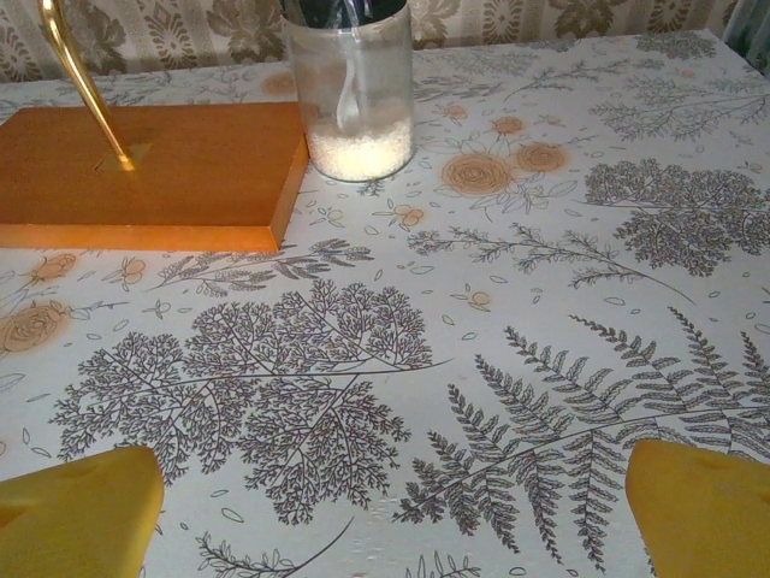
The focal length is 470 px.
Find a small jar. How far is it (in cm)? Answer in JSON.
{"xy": [354, 95], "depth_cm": 24.2}
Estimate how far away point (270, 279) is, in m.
0.230
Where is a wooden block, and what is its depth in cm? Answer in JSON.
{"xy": [146, 174], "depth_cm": 26.8}
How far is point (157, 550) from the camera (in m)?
0.154
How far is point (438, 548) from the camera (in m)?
0.149
